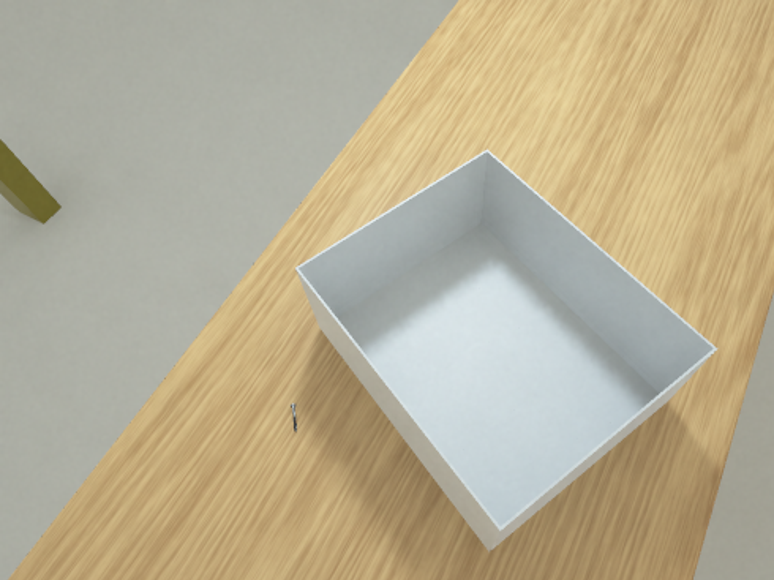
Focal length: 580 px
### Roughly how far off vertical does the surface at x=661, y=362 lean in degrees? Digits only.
0

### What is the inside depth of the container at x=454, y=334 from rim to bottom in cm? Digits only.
11.0

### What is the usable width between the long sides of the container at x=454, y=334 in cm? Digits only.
21.0

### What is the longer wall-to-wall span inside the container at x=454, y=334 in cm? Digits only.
26.1

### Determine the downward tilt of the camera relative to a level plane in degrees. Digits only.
58

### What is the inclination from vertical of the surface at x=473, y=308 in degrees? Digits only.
90

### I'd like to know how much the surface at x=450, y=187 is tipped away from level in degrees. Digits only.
90

